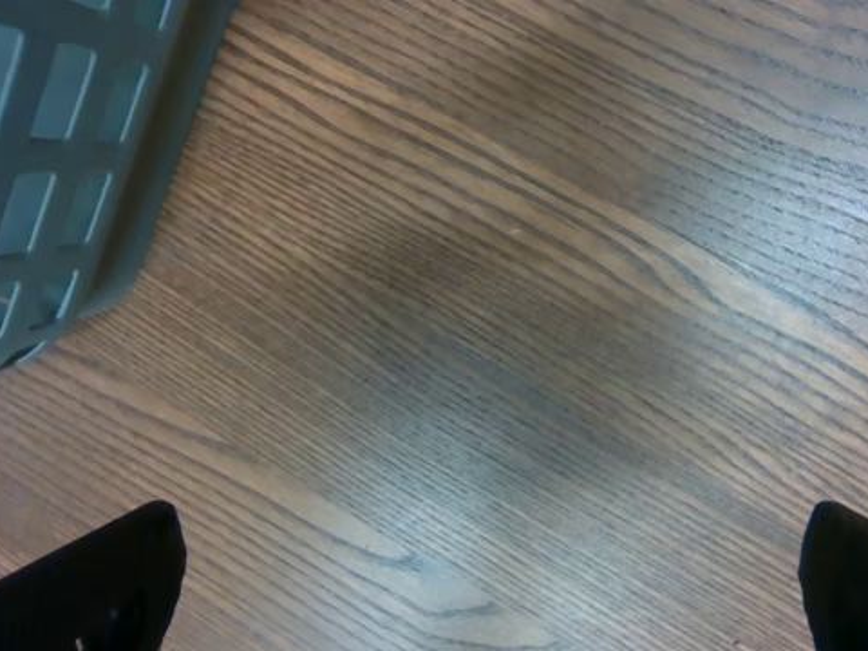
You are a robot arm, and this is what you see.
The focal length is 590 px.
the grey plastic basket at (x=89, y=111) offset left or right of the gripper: left by 11.6cm
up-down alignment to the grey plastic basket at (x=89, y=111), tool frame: up by 5.4cm
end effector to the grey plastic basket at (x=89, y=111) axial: 11.1cm
